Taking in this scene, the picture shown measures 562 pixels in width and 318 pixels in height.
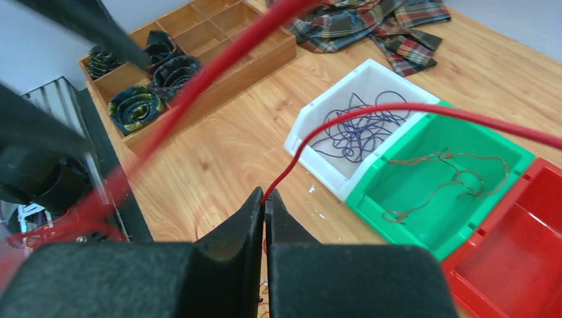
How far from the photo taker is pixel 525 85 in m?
0.464

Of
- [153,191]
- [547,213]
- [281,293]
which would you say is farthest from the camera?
[153,191]

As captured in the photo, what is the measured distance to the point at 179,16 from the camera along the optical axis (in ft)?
2.006

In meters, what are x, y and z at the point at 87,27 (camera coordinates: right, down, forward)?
(-0.082, -0.056, 0.122)

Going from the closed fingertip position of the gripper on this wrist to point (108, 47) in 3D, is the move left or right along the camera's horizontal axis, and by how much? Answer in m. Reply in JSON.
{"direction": "left", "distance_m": 0.073}

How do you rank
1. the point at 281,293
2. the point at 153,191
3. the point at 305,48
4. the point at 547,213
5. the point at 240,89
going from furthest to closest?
1. the point at 305,48
2. the point at 240,89
3. the point at 153,191
4. the point at 547,213
5. the point at 281,293

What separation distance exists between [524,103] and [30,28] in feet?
2.840

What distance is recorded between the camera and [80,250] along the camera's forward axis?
0.109ft

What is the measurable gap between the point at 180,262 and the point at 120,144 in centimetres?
53.3

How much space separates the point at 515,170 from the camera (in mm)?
314

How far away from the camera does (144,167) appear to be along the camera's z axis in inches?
18.30

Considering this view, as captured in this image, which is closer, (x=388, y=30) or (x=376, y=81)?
(x=376, y=81)

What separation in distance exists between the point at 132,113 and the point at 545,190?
58.4 cm

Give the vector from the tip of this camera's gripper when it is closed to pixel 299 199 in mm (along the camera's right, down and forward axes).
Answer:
(36, 40, 260)

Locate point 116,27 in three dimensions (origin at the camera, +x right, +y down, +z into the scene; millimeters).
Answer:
(-75, -60, 130)

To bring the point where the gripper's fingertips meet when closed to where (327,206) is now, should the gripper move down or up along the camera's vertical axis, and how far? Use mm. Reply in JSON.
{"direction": "down", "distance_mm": 49}

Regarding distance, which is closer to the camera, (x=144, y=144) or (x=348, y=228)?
(x=348, y=228)

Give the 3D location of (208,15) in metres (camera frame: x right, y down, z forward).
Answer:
(-0.156, -0.317, 0.633)

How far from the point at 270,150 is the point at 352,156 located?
12.8cm

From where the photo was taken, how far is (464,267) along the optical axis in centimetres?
33.7

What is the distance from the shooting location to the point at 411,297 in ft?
0.099

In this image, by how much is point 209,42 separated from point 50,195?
40.2cm

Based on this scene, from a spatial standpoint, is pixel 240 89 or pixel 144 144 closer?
pixel 144 144

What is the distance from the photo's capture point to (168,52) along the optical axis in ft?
1.741

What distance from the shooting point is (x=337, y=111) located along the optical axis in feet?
1.423

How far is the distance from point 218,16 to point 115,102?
0.890 feet

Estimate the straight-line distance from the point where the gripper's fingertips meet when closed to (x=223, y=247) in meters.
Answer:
0.078
